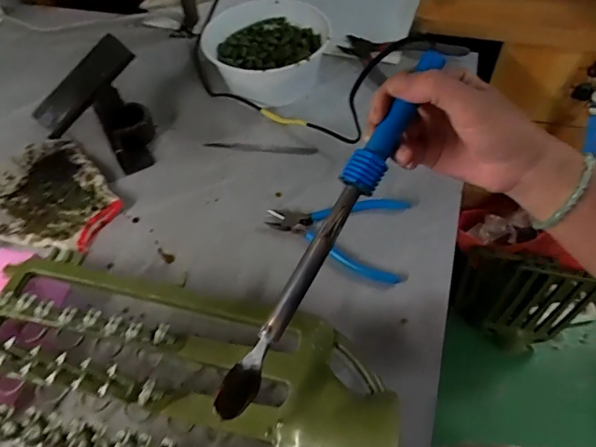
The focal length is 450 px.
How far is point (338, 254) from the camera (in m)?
0.468
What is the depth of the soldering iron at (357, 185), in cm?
31.1
